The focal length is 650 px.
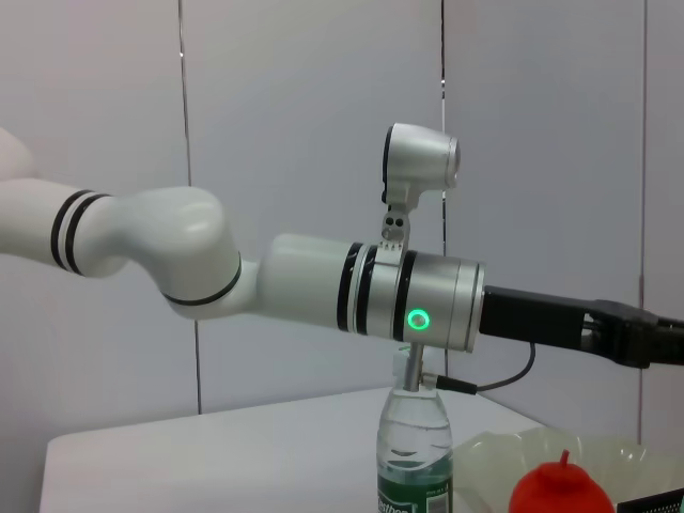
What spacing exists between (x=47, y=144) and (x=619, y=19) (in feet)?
2.294

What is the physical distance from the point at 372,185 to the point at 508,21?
0.299m

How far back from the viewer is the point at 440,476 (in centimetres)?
49.7

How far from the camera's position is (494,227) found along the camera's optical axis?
93.3cm

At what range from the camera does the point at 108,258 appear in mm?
450

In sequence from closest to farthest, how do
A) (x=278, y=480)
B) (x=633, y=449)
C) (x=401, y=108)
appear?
(x=633, y=449)
(x=278, y=480)
(x=401, y=108)

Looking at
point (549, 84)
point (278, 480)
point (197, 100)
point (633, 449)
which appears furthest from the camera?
point (197, 100)

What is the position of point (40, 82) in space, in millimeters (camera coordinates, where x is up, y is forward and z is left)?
(223, 830, 393)

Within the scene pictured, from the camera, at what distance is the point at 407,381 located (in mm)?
502

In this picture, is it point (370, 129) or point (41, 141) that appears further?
point (370, 129)

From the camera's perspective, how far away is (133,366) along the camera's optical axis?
0.901 m

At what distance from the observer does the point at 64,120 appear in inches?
33.22

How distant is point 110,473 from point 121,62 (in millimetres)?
518

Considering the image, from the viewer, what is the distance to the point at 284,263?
17.67 inches

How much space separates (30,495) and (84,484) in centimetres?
22.0

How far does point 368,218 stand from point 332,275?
0.572m

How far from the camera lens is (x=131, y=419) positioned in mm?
906

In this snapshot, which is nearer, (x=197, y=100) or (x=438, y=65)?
(x=197, y=100)

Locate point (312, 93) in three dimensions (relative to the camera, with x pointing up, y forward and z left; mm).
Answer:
(243, 956, 55)

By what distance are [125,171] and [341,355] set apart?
0.418 m

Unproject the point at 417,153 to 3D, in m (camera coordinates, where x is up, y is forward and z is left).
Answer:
(0.067, 0.416, -0.044)

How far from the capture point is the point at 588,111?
752 mm

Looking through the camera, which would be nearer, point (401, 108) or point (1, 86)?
point (1, 86)
